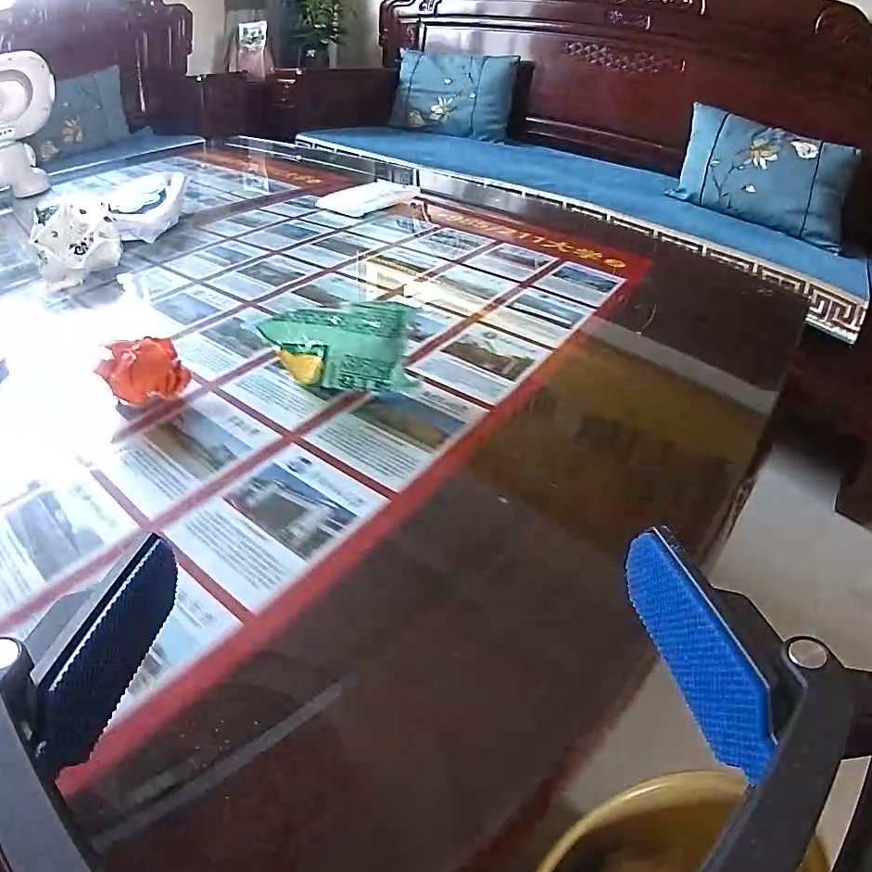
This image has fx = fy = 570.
Operator: Would a finger opening of 100 millimetres be wide enough for the green packet?
Robot: Yes.
Operator: The yellow bin @ (x=676, y=814): which way does the green packet have to move to get there, right or left?
Robot: Right.
Operator: in the photo, does the yellow bin @ (x=676, y=814) have to go down or up to get to the green packet?
Robot: Up.
